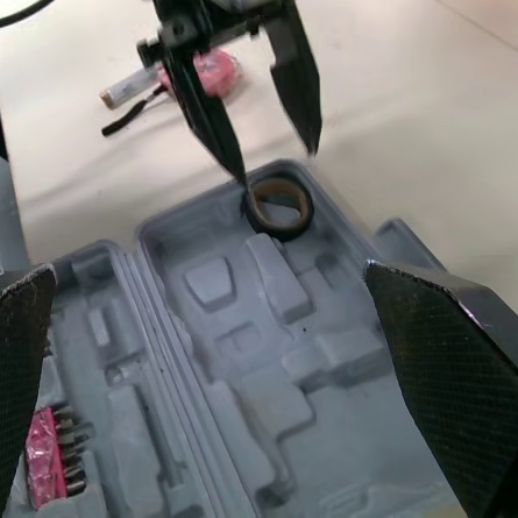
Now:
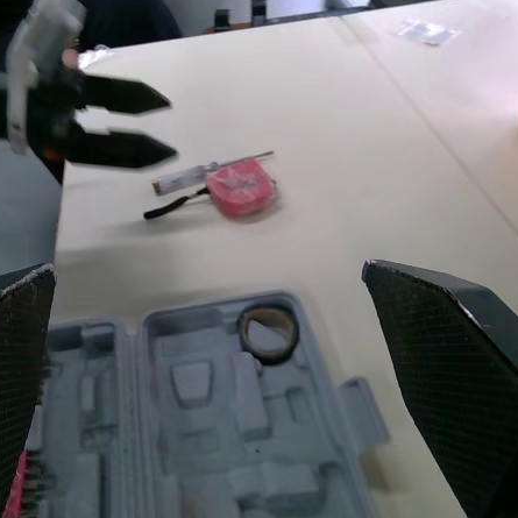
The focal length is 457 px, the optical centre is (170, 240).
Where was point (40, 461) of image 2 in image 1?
[69, 413]
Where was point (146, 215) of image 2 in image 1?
[104, 132]
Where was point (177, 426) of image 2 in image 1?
[209, 331]
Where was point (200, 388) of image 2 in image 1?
[222, 285]
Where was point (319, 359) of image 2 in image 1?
[342, 215]
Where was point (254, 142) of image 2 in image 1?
hidden
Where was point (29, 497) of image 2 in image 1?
[70, 452]
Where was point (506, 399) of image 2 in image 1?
on the gripper
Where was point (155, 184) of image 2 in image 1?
[105, 97]
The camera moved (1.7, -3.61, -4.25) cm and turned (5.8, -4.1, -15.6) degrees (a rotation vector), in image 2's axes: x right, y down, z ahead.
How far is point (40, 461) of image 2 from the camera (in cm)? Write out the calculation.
Match in image 1: (69, 413)
Lens distortion: small
Without the rotation = (69, 413) rotated by (-5.8, 4.1, 15.6) degrees = (49, 433)
Disparity in y = 433 - 461 = -28 px
Pixels from centre = 433 - 240 = 193 px
Depth = (focal length · move down - pixels from centre · move ahead) / disparity = (457 · (-3.61) - 193 · (-4.25)) / (-28) = (-1649.77 - (-820.25)) / (-28) = -829.52 / (-28) = 29.6 cm
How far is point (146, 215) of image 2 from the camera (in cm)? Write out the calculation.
Match in image 1: (104, 132)
Lens distortion: small
Without the rotation = (104, 132) rotated by (-5.8, 4.1, 15.6) degrees = (162, 171)
Disparity in y = 171 - 215 = -44 px
Pixels from centre = 171 - 240 = -69 px
Depth = (focal length · move down - pixels from centre · move ahead) / disparity = (457 · (-3.61) - (-69) · (-4.25)) / (-44) = (-1649.77 - 293.25) / (-44) = -1943.02 / (-44) = 44.2 cm
